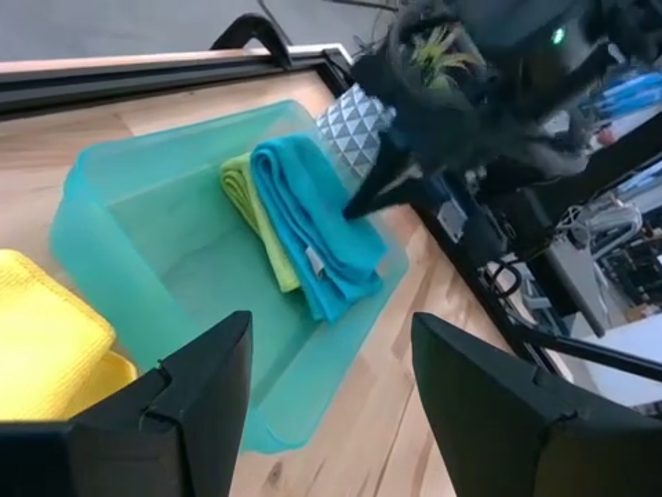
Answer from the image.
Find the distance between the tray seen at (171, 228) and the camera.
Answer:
The z-distance from the camera to the tray seen at (171, 228) is 30.8 cm.
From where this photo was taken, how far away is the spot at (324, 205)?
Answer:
The distance from the camera to the spot at (324, 205) is 38.0 cm.
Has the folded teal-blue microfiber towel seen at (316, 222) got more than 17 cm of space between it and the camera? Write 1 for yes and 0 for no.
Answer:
1
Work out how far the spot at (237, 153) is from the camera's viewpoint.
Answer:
The distance from the camera to the spot at (237, 153) is 40.8 cm.
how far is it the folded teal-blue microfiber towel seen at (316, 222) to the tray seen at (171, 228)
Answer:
Taking depth into account, the folded teal-blue microfiber towel seen at (316, 222) and the tray seen at (171, 228) are 11.5 cm apart.
